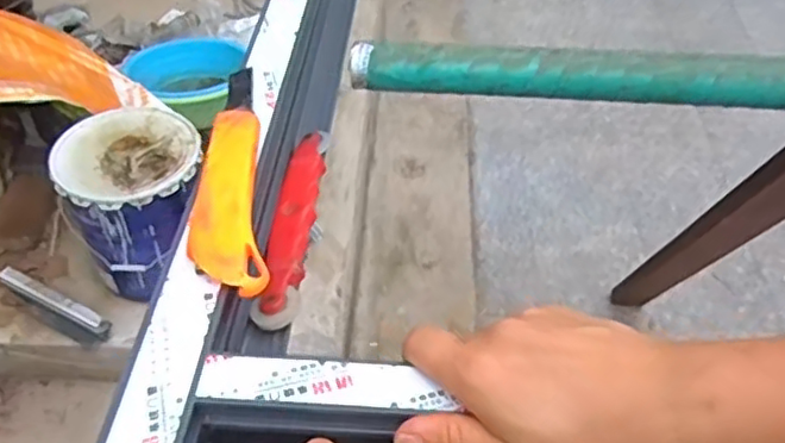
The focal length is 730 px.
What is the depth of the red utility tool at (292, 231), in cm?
52.1
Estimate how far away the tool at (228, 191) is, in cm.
44.7
